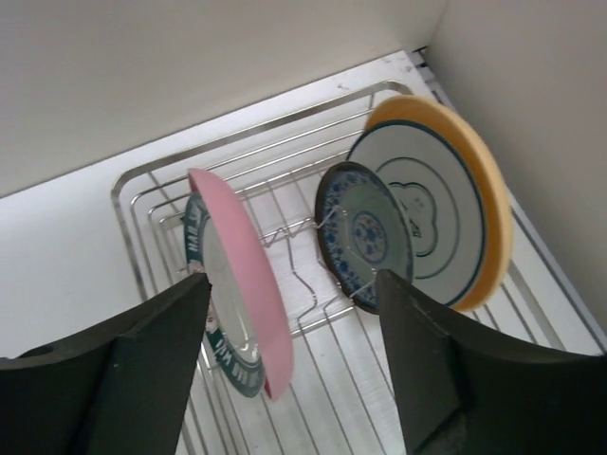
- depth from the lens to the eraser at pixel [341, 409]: not visible
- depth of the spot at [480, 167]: 25.3 cm
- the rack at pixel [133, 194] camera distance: 45.2 cm
